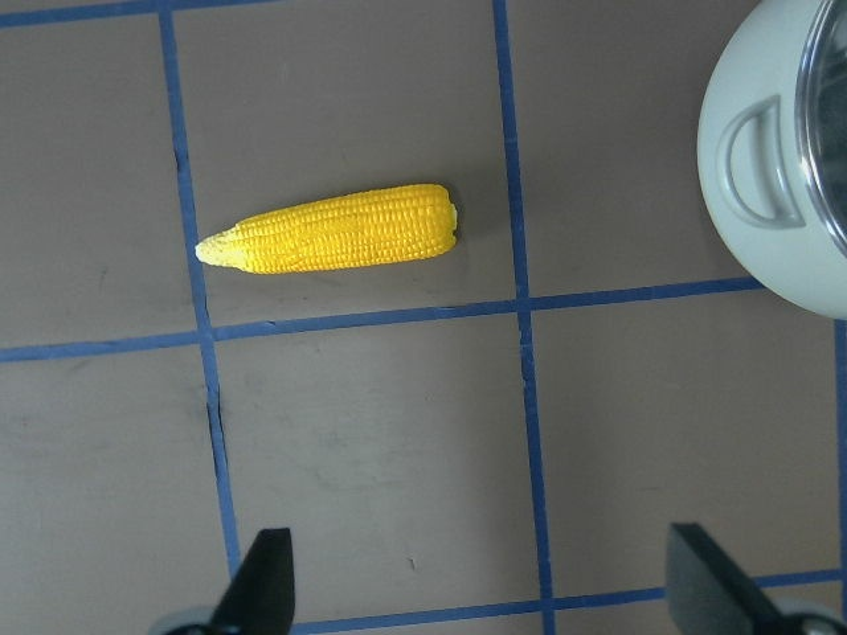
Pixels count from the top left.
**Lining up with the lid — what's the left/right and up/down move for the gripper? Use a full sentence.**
You point straight at the lid after moving 19.8 cm right and 11.1 cm up.

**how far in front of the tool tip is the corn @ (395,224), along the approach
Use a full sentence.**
Measured along the approach axis, the fingertips are short of the corn by 25.7 cm.

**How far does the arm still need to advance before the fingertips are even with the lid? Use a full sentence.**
Projected onto the approach axis, the distance from the fingertips to the lid comes to 17.3 cm.

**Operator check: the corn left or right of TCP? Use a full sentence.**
To reach the corn, the hand has to go left.

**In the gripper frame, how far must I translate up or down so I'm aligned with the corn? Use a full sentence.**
From the hand camera's perspective, the corn is offset from the gripper centerline by 9.4 cm up.

